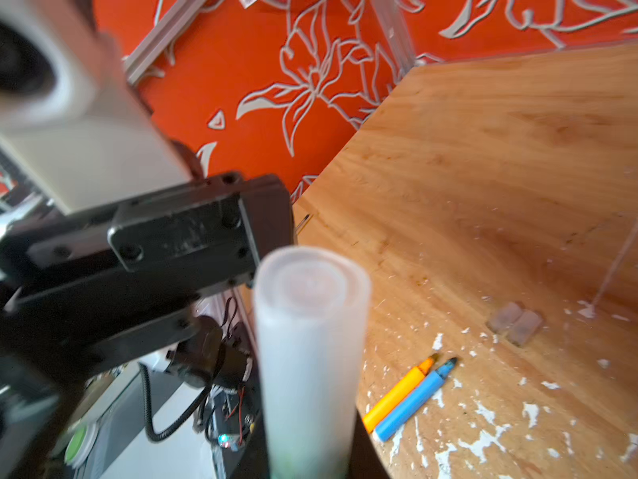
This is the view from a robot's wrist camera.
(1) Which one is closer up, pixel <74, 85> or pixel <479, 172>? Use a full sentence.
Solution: From the camera's viewpoint, the closer of pixel <74, 85> and pixel <479, 172> is pixel <74, 85>.
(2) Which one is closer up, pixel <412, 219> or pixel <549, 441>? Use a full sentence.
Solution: From the camera's viewpoint, the closer of pixel <412, 219> and pixel <549, 441> is pixel <549, 441>.
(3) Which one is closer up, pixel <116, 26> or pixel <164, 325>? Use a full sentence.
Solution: From the camera's viewpoint, the closer of pixel <116, 26> and pixel <164, 325> is pixel <164, 325>.
